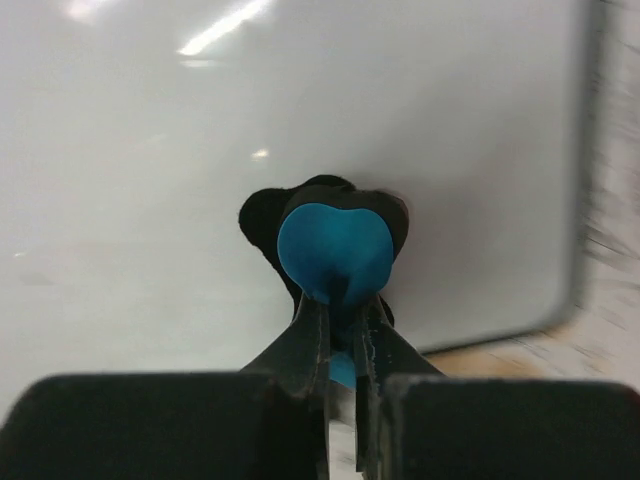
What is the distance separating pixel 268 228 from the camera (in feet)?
0.46

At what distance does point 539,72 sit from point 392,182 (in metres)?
0.11

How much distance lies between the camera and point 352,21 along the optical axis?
273 mm

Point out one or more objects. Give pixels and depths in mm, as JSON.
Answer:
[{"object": "blue eraser", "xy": [335, 248], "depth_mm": 114}]

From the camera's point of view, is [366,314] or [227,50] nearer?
[366,314]

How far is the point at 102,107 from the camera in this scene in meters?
0.29

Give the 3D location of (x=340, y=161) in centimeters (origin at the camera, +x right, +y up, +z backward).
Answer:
(1.2, 4.5, -25.0)

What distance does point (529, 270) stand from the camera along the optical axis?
218mm

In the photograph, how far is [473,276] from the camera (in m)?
0.22

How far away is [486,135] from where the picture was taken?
240 millimetres

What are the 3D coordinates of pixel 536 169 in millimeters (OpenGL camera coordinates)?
(119, 39, -230)

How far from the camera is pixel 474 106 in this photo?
24.5 centimetres

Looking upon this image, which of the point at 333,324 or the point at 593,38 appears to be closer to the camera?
the point at 333,324

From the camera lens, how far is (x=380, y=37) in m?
0.27

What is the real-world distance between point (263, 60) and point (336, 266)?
0.669 feet

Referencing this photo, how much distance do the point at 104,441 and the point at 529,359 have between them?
0.22 m

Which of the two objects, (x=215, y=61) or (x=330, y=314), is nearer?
(x=330, y=314)

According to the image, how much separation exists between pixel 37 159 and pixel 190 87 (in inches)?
4.22
